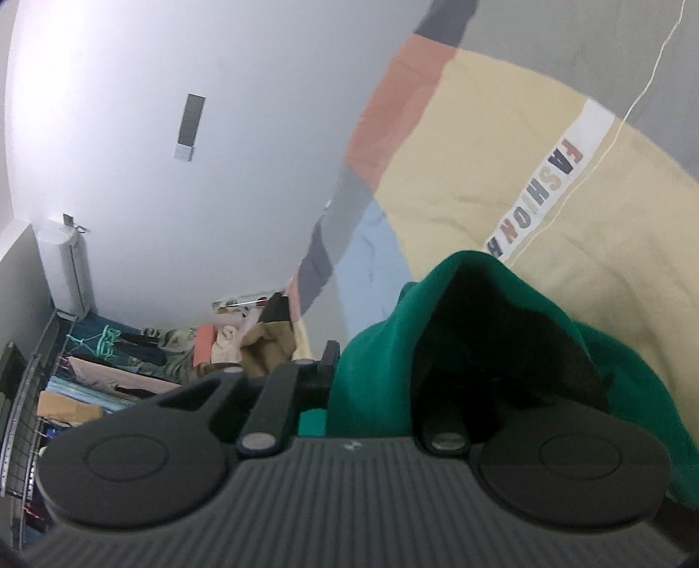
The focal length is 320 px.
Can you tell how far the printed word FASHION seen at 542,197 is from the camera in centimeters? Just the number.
19.1
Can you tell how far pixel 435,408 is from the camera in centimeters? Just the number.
6.9
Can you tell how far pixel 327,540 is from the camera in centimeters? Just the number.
3.5
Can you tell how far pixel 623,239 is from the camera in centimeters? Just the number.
13.1
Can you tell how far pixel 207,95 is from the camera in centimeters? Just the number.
126.5
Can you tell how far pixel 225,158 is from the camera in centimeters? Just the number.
148.9
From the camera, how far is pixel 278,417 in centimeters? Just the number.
6.6
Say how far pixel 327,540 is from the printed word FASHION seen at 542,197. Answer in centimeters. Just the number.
22.3
